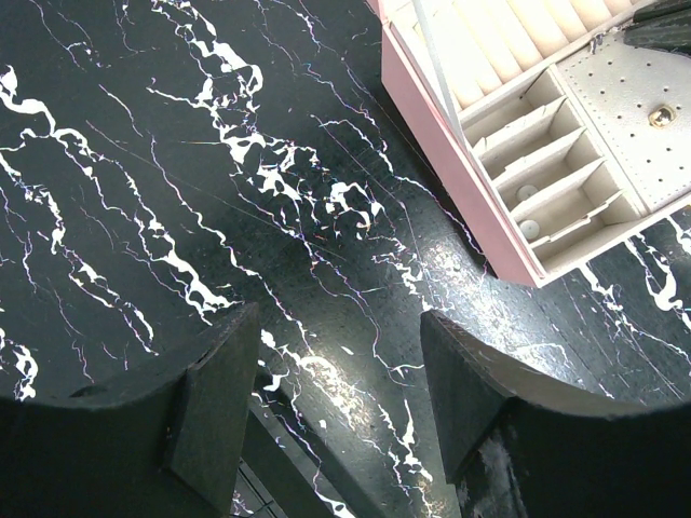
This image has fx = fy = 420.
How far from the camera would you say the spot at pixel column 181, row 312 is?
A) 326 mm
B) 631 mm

A

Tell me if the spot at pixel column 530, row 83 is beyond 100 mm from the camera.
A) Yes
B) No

A

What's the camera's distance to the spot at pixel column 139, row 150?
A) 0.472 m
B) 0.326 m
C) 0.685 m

B

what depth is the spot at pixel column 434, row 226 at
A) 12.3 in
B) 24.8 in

A

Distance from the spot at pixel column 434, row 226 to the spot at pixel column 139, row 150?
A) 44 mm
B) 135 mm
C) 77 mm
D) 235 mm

D

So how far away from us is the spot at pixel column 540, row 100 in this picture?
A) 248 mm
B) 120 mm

A

